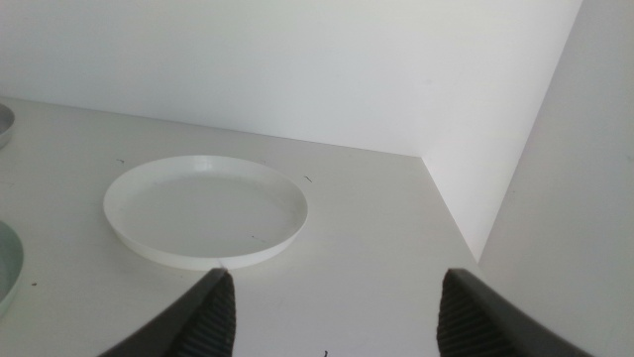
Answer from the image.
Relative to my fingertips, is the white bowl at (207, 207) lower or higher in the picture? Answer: Higher.
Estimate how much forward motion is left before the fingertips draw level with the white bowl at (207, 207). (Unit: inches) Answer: Approximately 12.3 in.
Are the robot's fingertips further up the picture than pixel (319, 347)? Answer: Yes.
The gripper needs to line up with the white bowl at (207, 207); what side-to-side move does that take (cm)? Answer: Left 11.8 cm.
